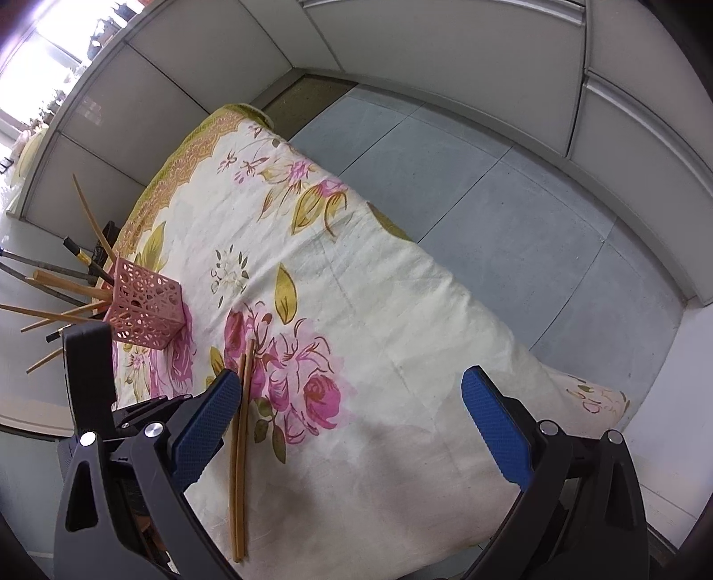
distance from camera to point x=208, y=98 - 77cm
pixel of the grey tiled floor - x=512, y=188
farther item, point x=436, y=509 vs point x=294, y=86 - point x=294, y=86
